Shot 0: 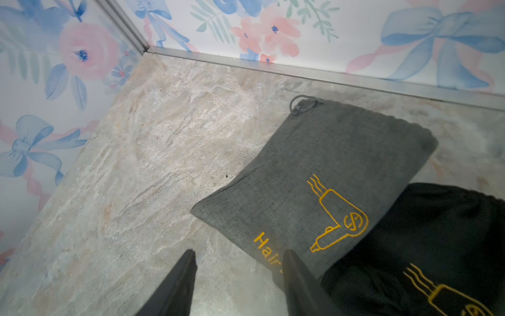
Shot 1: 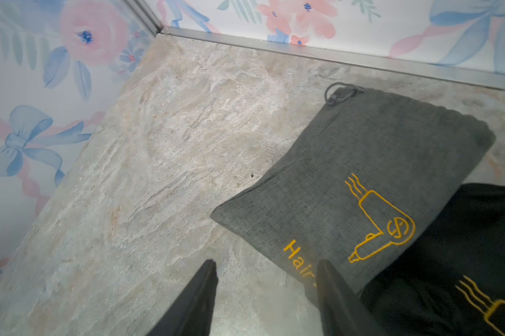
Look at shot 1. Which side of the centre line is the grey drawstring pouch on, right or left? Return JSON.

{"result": "right"}

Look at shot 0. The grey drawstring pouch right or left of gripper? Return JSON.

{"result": "right"}

